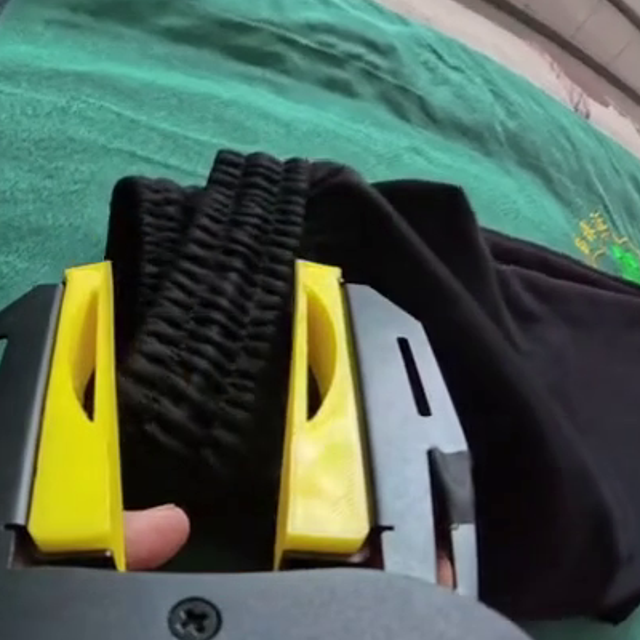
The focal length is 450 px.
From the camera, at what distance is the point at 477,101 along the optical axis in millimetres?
618

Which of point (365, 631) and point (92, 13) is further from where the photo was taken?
point (92, 13)

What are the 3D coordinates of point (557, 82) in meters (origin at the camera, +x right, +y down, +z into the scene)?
(0.594, -0.530, 0.921)

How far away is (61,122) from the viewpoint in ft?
1.05

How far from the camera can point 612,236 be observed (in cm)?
68.0

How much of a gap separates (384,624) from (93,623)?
0.124 ft

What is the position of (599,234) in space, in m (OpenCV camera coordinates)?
(0.458, -0.123, 0.663)

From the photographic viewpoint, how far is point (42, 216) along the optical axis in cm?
28.6

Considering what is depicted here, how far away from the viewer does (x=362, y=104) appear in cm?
51.6

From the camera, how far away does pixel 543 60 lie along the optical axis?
953 mm

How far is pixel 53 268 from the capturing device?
27.9 cm

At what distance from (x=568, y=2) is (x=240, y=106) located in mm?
1828

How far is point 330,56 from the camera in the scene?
506mm

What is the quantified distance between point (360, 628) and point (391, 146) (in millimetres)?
506

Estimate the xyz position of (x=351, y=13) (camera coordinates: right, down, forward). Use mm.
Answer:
(65, -428, 554)

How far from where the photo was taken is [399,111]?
54.1 centimetres

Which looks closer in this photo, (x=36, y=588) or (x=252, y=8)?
(x=36, y=588)

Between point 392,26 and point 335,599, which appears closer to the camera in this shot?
point 335,599

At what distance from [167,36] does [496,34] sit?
82.0cm

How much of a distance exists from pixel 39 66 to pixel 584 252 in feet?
2.41

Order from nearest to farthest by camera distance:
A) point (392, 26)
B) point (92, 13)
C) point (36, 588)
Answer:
point (36, 588), point (92, 13), point (392, 26)

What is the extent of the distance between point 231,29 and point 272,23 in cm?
5.8

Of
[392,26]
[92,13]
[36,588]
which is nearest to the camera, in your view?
[36,588]
